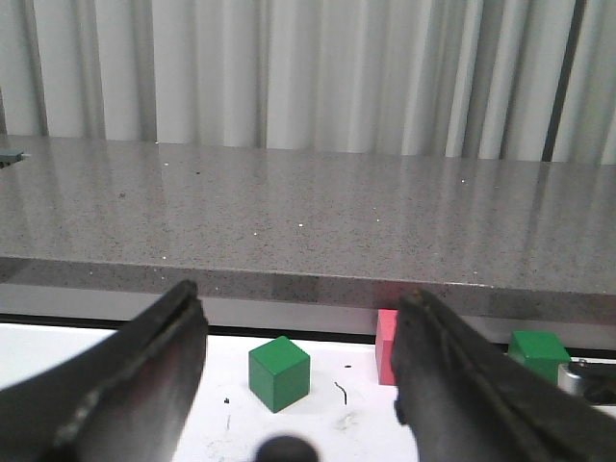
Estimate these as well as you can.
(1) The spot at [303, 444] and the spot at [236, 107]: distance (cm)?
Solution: Approx. 86.2 cm
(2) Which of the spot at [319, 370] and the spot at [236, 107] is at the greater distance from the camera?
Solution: The spot at [236, 107]
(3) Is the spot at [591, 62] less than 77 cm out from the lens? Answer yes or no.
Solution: No
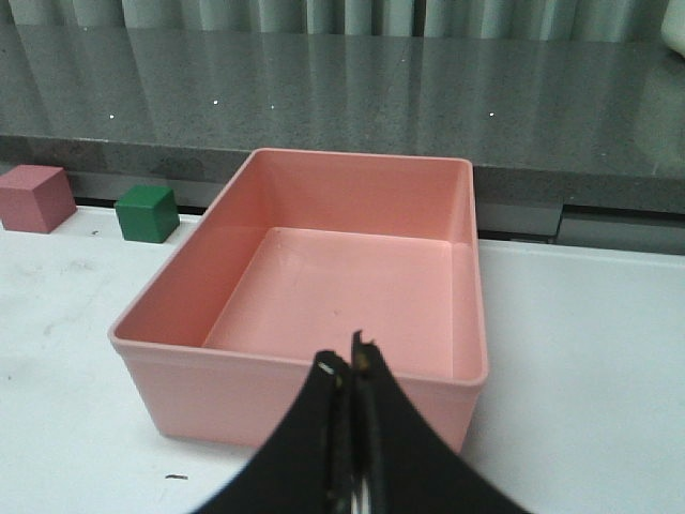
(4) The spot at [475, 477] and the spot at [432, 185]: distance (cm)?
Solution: Approx. 52.0 cm
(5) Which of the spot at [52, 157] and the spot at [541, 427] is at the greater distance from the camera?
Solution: The spot at [52, 157]
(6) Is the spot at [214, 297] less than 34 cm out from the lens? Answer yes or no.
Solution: No
